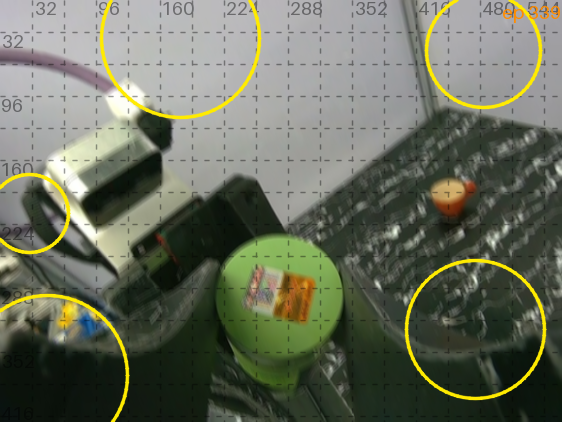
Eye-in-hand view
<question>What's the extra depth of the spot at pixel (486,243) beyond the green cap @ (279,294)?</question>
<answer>Around 49.6 cm deeper.</answer>
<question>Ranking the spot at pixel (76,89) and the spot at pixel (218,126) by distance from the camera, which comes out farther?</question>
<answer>The spot at pixel (218,126), by depth.</answer>
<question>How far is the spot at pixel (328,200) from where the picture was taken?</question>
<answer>Roughly 90.8 cm from the viewpoint.</answer>
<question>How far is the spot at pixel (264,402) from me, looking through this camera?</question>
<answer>Roughly 16.4 cm from the viewpoint.</answer>
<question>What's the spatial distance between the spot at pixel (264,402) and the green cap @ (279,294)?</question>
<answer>7.1 cm or so.</answer>
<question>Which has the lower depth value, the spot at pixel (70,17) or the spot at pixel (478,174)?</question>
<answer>Going with the spot at pixel (70,17).</answer>
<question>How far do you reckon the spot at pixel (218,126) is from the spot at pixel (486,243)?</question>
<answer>Around 58.9 cm.</answer>
